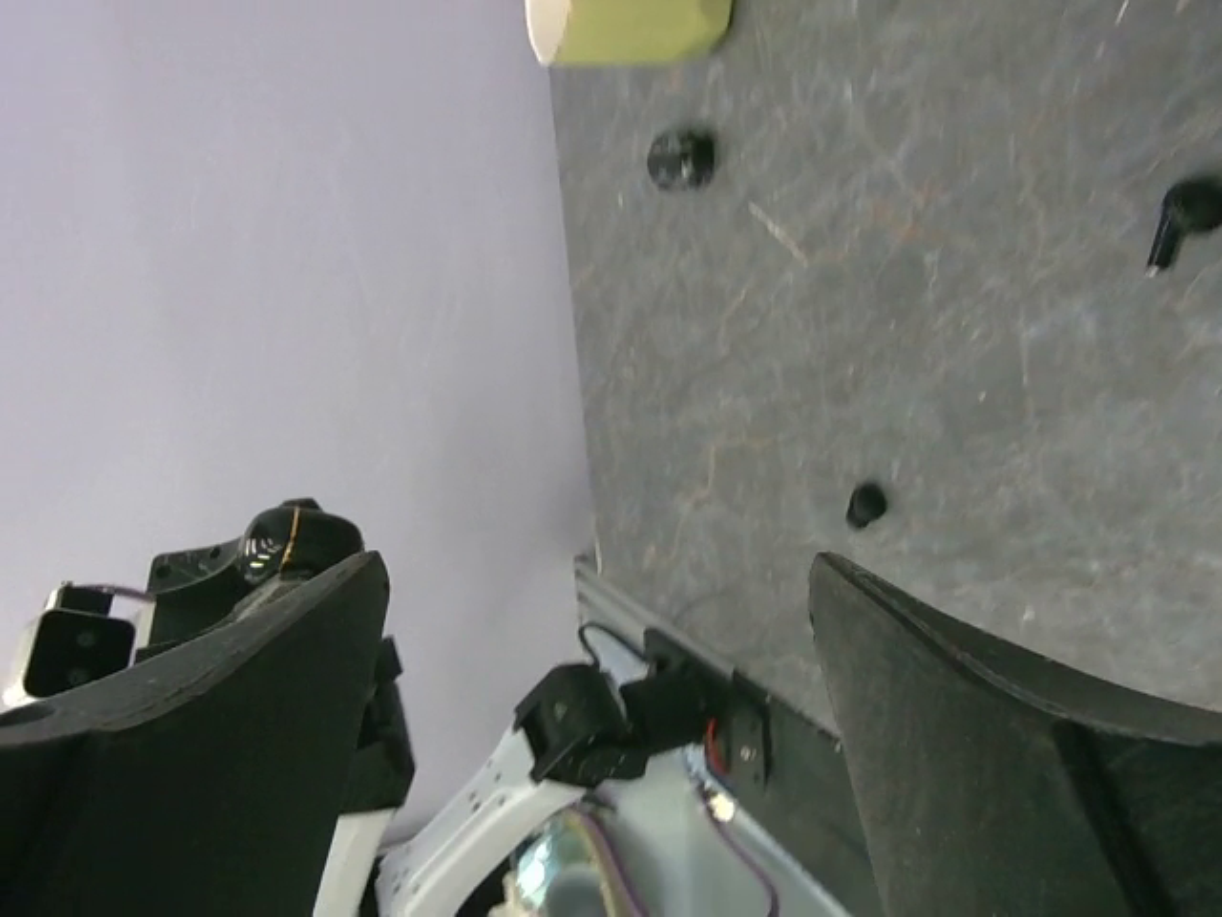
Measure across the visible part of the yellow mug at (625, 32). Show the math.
Real size ≈ 11.9 cm
Edge pixels: (529, 32), (724, 32)
Size in pixels = 724 − 529 = 195 px
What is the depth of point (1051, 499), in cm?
30.4
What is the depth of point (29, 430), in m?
0.681
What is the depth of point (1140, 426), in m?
0.266
